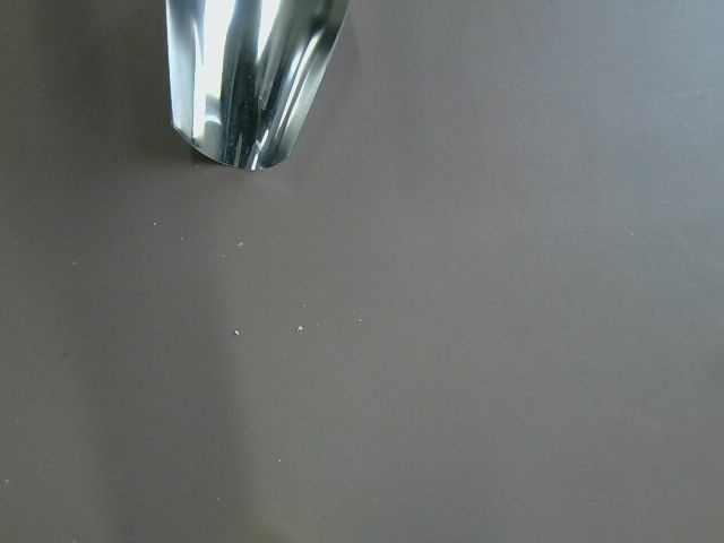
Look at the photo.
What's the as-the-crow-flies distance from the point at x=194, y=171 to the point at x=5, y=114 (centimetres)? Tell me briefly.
Between the point at x=194, y=171 and the point at x=5, y=114, the distance is 11.4 cm.
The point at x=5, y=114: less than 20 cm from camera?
No.
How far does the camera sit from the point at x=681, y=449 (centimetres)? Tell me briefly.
Measured from the camera, the point at x=681, y=449 is 35.3 cm away.
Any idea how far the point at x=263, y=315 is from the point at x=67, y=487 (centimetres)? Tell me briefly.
The distance of the point at x=263, y=315 from the point at x=67, y=487 is about 16.6 cm.
